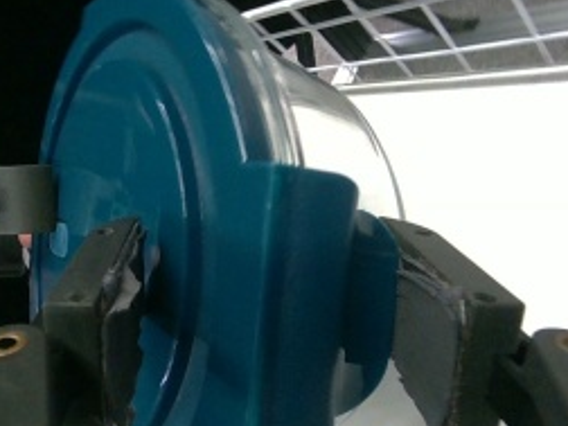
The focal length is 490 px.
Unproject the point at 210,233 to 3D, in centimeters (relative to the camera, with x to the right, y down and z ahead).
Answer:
(-1.3, 0.4, 8.8)

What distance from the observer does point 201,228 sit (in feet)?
0.294

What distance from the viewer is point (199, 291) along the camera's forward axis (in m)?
0.089

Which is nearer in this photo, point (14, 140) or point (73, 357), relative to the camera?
point (73, 357)

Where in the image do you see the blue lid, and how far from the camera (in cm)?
[192, 237], 8.9 cm

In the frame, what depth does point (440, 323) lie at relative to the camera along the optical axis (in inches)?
3.05

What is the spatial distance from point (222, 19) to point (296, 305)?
0.057 m

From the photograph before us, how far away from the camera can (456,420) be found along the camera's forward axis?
2.97 inches

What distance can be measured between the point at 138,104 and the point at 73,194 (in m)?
0.067

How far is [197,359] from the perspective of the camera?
8.9 cm

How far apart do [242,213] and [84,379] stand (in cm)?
3.5

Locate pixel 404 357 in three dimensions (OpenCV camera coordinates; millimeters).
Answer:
(21, 25, 88)

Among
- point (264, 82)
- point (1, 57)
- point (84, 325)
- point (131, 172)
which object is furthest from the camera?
point (1, 57)

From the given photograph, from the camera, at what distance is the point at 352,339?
90 millimetres

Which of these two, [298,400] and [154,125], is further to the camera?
[154,125]

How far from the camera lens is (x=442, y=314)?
0.253ft

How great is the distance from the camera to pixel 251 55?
0.092m
